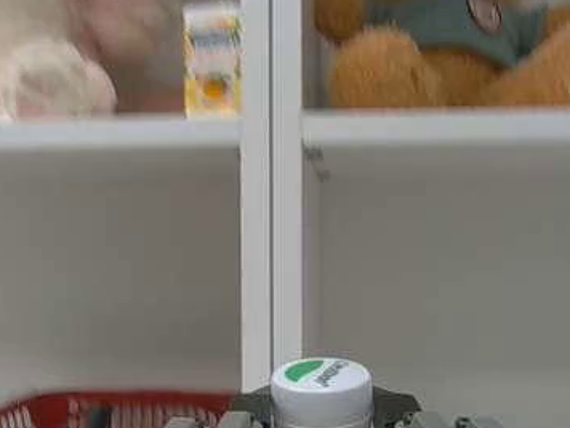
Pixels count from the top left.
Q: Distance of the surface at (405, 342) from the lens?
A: That's 61.4cm.
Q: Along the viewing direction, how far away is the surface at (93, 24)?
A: 53.9cm.
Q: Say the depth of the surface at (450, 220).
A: Roughly 61.3cm from the viewpoint.
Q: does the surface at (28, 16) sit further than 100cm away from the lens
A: no
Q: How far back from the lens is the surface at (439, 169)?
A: Somewhere near 51.9cm.
